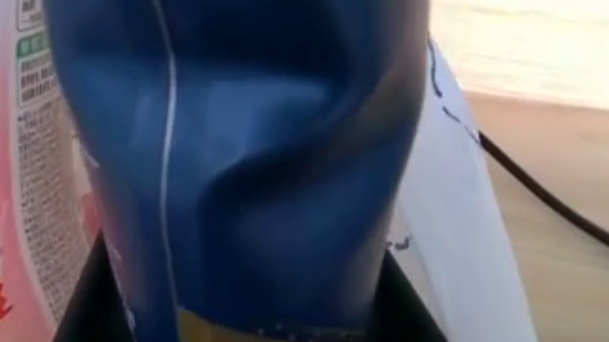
**Question:** How far is the pouch at (241, 140) from the surface at (254, 44)? [cm] Tell me briefly.
**Answer:** 0.8 cm

**Question:** closer one? the pouch at (241, 140) / the surface at (0, 239)
Answer in a sentence.
**Answer:** The nearer one is the pouch at (241, 140).

**Question:** what is distance of the surface at (8, 341) to the camera
[cm] Answer in a sentence.
**Answer:** Its depth is about 13.3 cm.

**Question:** The surface at (8, 341) from the surface at (547, 189), distance? [cm] Tell me briefly.
**Answer:** 26.3 cm or so.

